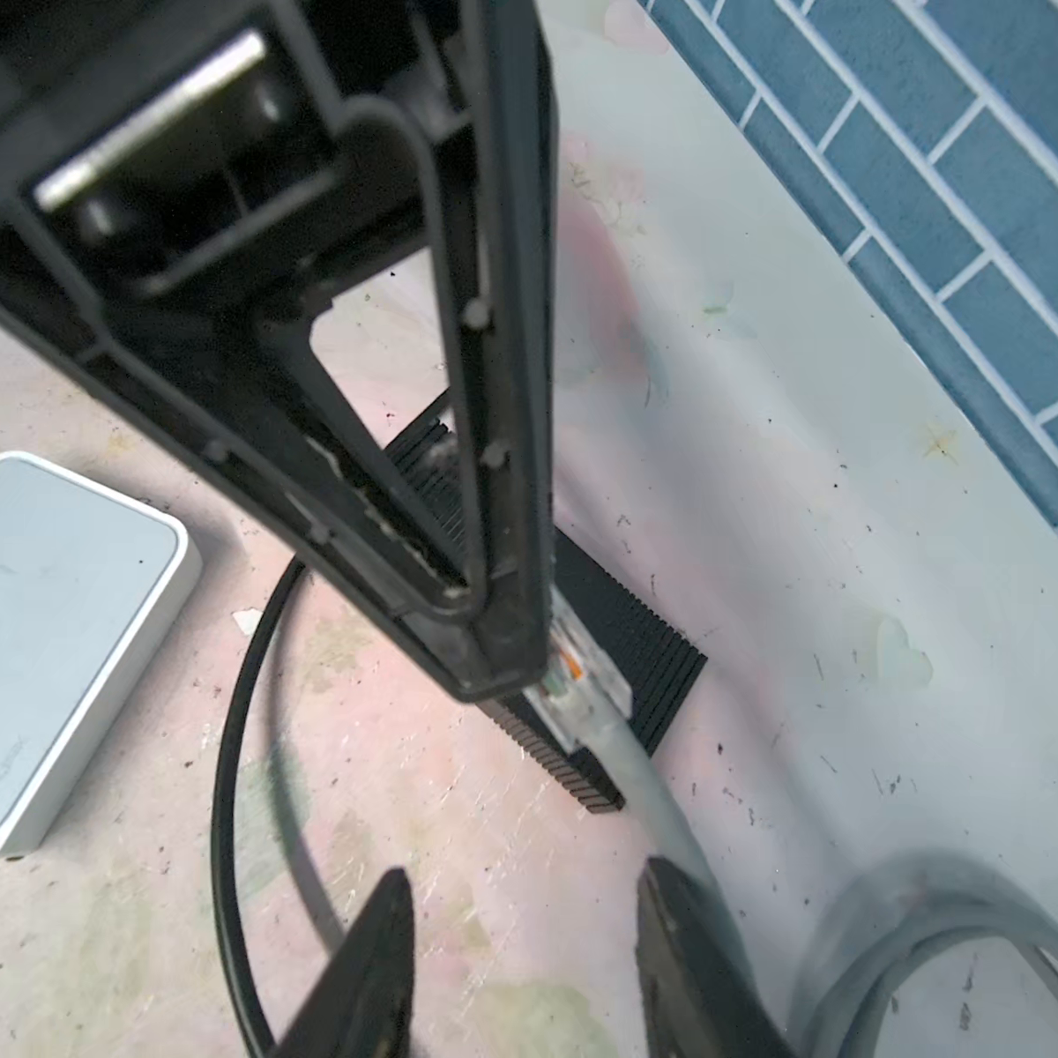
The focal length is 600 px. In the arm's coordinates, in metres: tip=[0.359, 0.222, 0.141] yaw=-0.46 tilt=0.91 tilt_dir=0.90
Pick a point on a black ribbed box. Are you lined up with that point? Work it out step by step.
Black ribbed box: pixel (647, 642)
Where the gripper would land, going straight down: (416, 861)
Gap right in the image ~ 0.079 m
Gap up in the image ~ 0.070 m
Image right, in the arm's axes = (cos(yaw), sin(yaw)) = (cos(-0.46), sin(-0.46)) = (0.896, -0.444)
Image up, in the arm's axes = (-sin(yaw), cos(yaw)) = (0.444, 0.896)
Move = gap right * image right + gap up * image up = 0.079 * (0.896, -0.444) + 0.070 * (0.444, 0.896) = (0.102, 0.028) m
Target = tip + move = (0.359, 0.222) + (0.102, 0.028) = (0.461, 0.250) m
Length of the move = sqrt(0.102**2 + 0.028**2) = 0.106 m
Lined up (within 0.02 m)? 0.106 >= 0.02, so no
